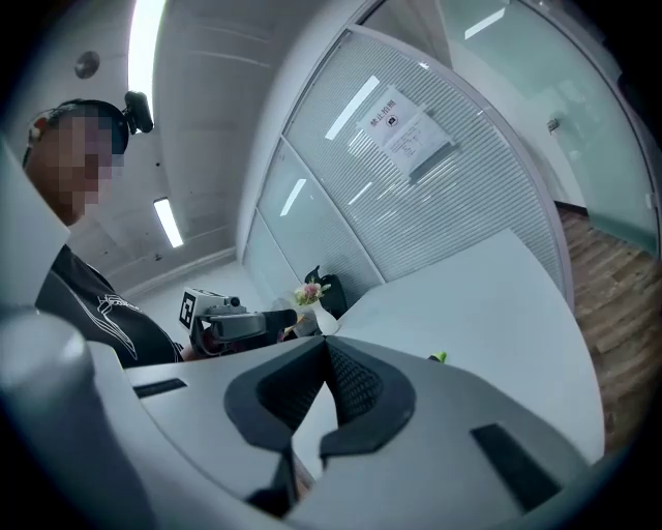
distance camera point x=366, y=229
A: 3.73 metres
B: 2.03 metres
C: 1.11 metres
C
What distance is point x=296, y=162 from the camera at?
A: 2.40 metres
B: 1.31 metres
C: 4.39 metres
B
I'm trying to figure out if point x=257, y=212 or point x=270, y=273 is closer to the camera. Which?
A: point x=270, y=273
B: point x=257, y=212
B
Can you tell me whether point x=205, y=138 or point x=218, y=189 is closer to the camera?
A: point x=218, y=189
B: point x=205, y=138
B
